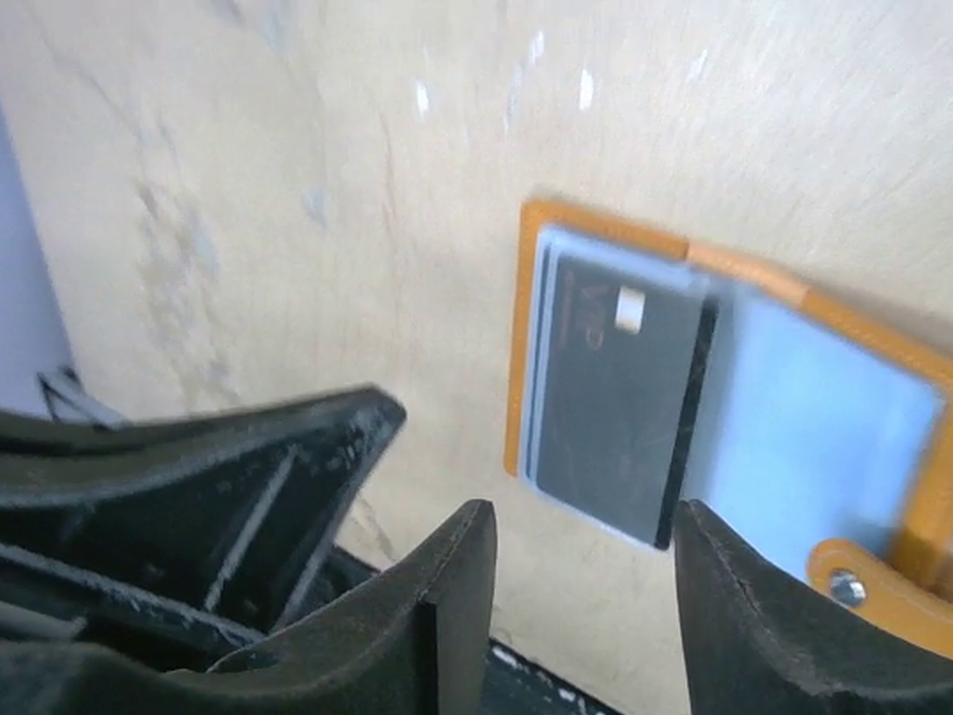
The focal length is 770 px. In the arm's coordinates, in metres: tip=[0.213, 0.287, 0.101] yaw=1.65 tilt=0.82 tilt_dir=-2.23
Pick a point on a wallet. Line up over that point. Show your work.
Wallet: at (711, 388)
Going straight down, the gripper lands at: (757, 415)
Gap right in the image ≈ -0.018 m
Gap up in the image ≈ 0.001 m
Image right, in the arm's axes = (cos(yaw), sin(yaw)) = (cos(1.65), sin(1.65)) = (-0.079, 0.997)
Image up, in the arm's axes = (-sin(yaw), cos(yaw)) = (-0.997, -0.079)
Move = gap right × image right + gap up × image up = -0.018 × (-0.079, 0.997) + 0.001 × (-0.997, -0.079) = (0.000, -0.018) m
Target = tip + move = (0.213, 0.287) + (0.000, -0.018) = (0.213, 0.269) m
Distance to move = √(0.000² + (-0.018)²) = 0.018 m
Already lined up (within 0.02 m)? 0.018 < 0.02, so yes
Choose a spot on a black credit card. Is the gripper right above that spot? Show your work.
Black credit card: at (622, 361)
Going straight down, the gripper lands at: (757, 415)
Gap right in the image ≈ -0.047 m
Gap up in the image ≈ 0.005 m
Image right, in the arm's axes = (cos(yaw), sin(yaw)) = (cos(1.65), sin(1.65)) = (-0.079, 0.997)
Image up, in the arm's axes = (-sin(yaw), cos(yaw)) = (-0.997, -0.079)
Move = gap right × image right + gap up × image up = -0.047 × (-0.079, 0.997) + 0.005 × (-0.997, -0.079) = (-0.001, -0.047) m
Target = tip + move = (0.213, 0.287) + (-0.001, -0.047) = (0.212, 0.240) m
Distance to move = √((-0.001)² + (-0.047)²) = 0.047 m
Lined up (within 0.02 m)? 0.047 ≥ 0.02, so no
